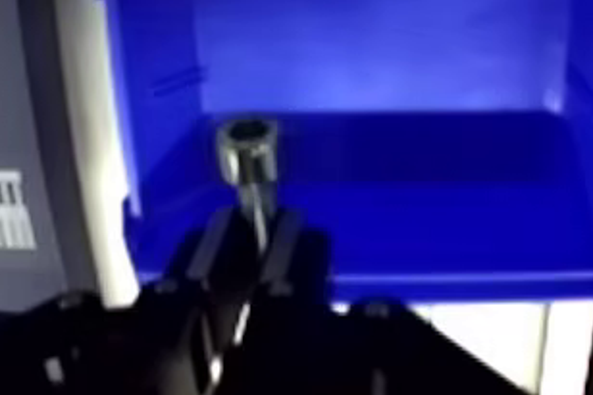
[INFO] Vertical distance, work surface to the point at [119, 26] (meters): 0.03
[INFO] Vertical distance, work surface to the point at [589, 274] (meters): 0.07
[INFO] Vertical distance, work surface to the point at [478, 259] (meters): 0.05
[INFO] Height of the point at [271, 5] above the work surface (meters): 0.00
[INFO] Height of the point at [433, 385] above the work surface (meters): 0.17
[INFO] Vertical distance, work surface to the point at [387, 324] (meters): 0.15
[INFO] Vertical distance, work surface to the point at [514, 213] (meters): 0.03
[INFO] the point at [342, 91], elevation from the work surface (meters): 0.00
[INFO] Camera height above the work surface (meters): 0.26
